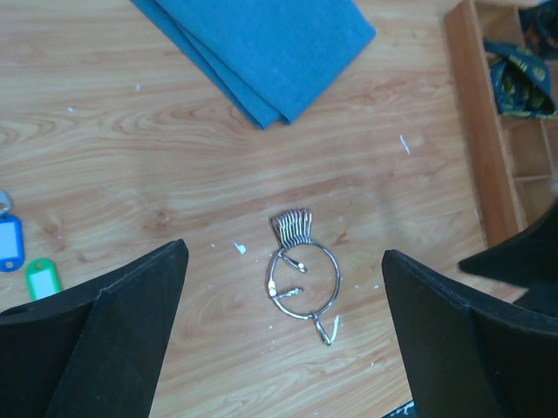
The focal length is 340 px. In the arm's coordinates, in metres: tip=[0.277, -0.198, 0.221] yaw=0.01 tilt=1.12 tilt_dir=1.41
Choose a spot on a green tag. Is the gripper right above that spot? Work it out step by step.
Green tag: pixel (44, 283)
Going straight down, the gripper lands at: (217, 272)
Error right in the image ≈ -0.146 m
Error up in the image ≈ -0.017 m
Image right, in the arm's axes = (cos(yaw), sin(yaw)) = (cos(0.01), sin(0.01)) = (1.000, 0.010)
Image up, in the arm's axes = (-sin(yaw), cos(yaw)) = (-0.010, 1.000)
Move = error right × image right + error up × image up = -0.146 × (1.000, 0.010) + (-0.017) × (-0.010, 1.000) = (-0.146, -0.018) m
Goal = tip + move = (0.277, -0.198) + (-0.146, -0.018) = (0.131, -0.216) m
Distance to move = √((-0.146)² + (-0.018)²) = 0.147 m
Lined up (within 0.02 m)? 0.147 ≥ 0.02, so no
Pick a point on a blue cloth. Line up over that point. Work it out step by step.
Blue cloth: pixel (272, 54)
Going straight down, the gripper lands at: (217, 272)
Error right in the image ≈ 0.040 m
Error up in the image ≈ 0.240 m
Image right, in the arm's axes = (cos(yaw), sin(yaw)) = (cos(0.01), sin(0.01)) = (1.000, 0.010)
Image up, in the arm's axes = (-sin(yaw), cos(yaw)) = (-0.010, 1.000)
Move = error right × image right + error up × image up = 0.040 × (1.000, 0.010) + 0.240 × (-0.010, 1.000) = (0.038, 0.240) m
Goal = tip + move = (0.277, -0.198) + (0.038, 0.240) = (0.315, 0.042) m
Distance to move = √(0.038² + 0.240²) = 0.243 m
Already lined up (within 0.02 m)? 0.243 ≥ 0.02, so no
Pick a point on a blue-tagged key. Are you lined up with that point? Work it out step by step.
Blue-tagged key: pixel (12, 256)
Going straight down, the gripper lands at: (217, 272)
Error right in the image ≈ -0.172 m
Error up in the image ≈ 0.006 m
Image right, in the arm's axes = (cos(yaw), sin(yaw)) = (cos(0.01), sin(0.01)) = (1.000, 0.010)
Image up, in the arm's axes = (-sin(yaw), cos(yaw)) = (-0.010, 1.000)
Move = error right × image right + error up × image up = -0.172 × (1.000, 0.010) + 0.006 × (-0.010, 1.000) = (-0.172, 0.004) m
Goal = tip + move = (0.277, -0.198) + (-0.172, 0.004) = (0.105, -0.194) m
Distance to move = √((-0.172)² + 0.004²) = 0.172 m
Lined up (within 0.02 m)? 0.172 ≥ 0.02, so no
